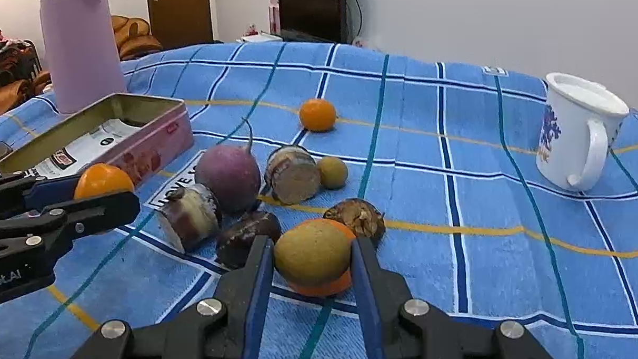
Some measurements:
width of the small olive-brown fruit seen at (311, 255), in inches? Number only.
1.1

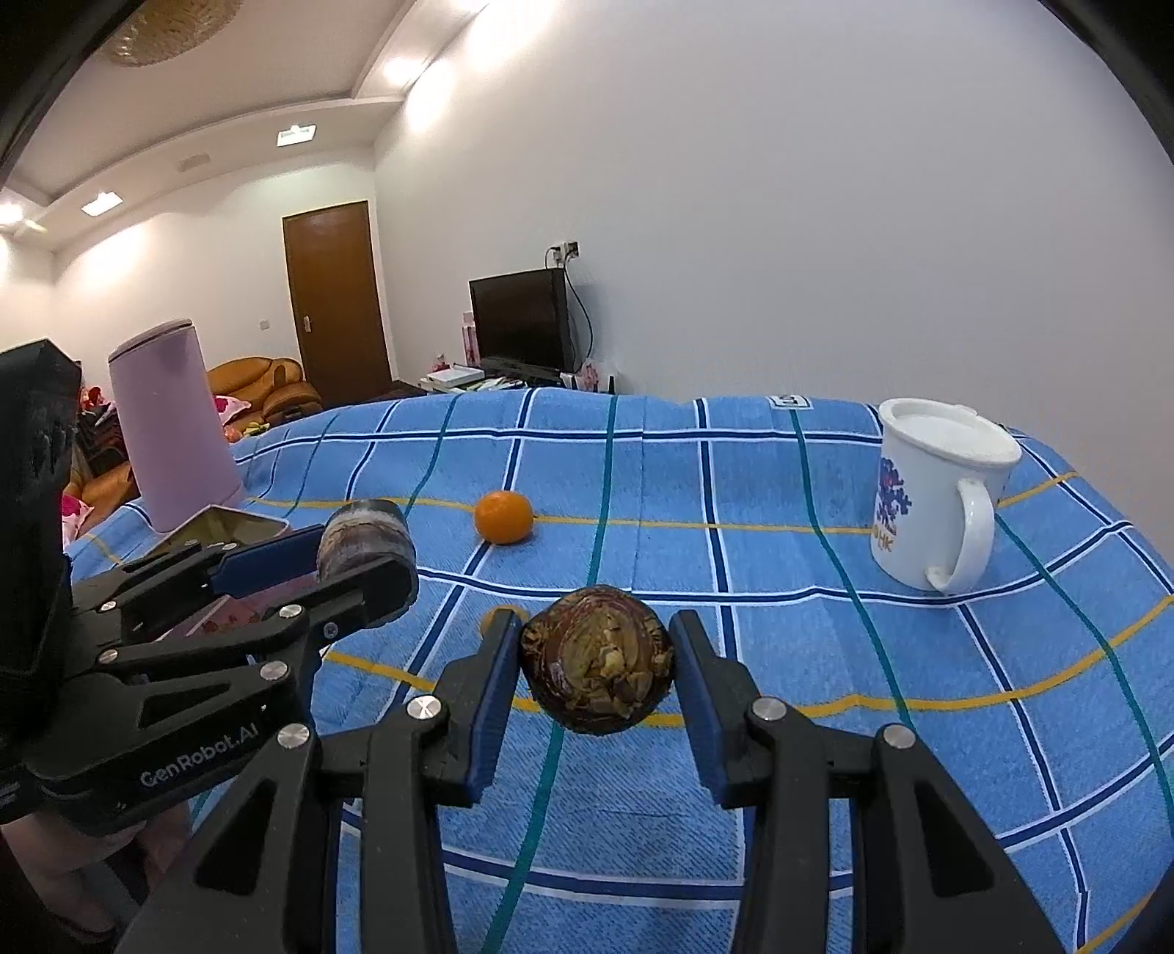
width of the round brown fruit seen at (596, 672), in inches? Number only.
1.5

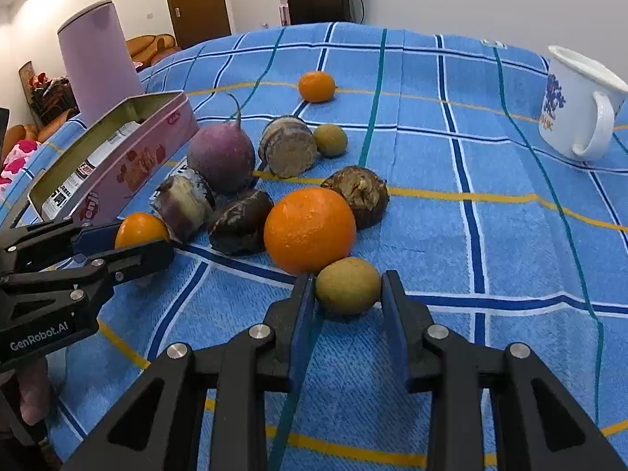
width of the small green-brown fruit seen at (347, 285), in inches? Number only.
1.1

